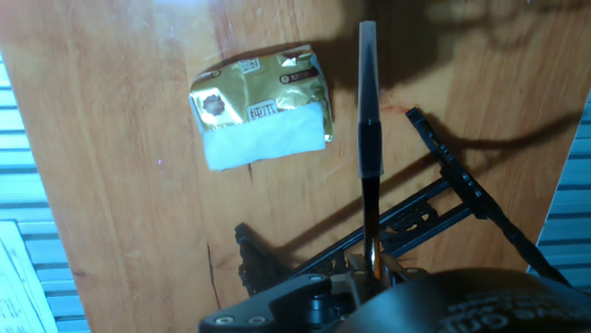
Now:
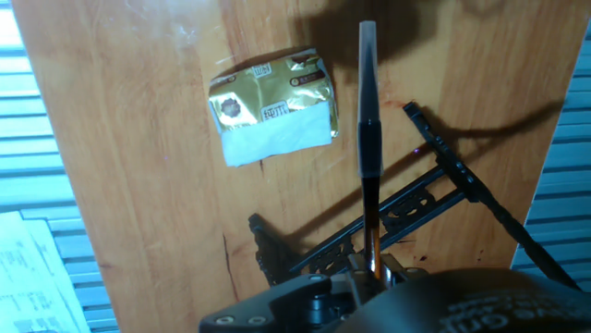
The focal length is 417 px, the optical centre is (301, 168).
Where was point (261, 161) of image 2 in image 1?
[250, 166]
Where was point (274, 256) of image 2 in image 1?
[261, 271]
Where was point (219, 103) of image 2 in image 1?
[201, 99]
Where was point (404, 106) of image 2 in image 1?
[406, 112]
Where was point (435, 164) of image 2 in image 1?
[439, 175]
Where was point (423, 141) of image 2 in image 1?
[427, 150]
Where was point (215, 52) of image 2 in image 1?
[201, 46]
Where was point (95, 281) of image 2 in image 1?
[68, 290]
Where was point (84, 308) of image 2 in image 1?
[57, 318]
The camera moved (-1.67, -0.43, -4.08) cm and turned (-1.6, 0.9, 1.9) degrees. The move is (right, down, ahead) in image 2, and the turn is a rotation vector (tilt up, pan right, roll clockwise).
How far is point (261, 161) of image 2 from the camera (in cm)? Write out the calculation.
In image 1: (250, 166)
Lens distortion: small
Without the rotation = (250, 166) rotated by (1.6, -0.9, -1.9) degrees = (243, 156)
Disparity in x = 243 - 261 = -18 px
Pixels from centre = 243 - 301 = -58 px
Depth = (focal length × move right - pixels from centre × move ahead) / disparity = (417 × (-1.67) - (-58) × (-4.08)) / (-18) = (-696.39 - 236.64) / (-18) = -933.03 / (-18) = 51.8 cm
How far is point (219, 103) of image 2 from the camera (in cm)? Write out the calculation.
In image 1: (201, 99)
Lens distortion: small
Without the rotation = (201, 99) rotated by (1.6, -0.9, -1.9) degrees = (191, 90)
Disparity in x = 191 - 219 = -28 px
Pixels from centre = 191 - 301 = -110 px
Depth = (focal length × move right - pixels from centre × move ahead) / disparity = (417 × (-1.67) - (-110) × (-4.08)) / (-28) = (-696.39 - 448.8) / (-28) = -1145.19 / (-28) = 40.9 cm
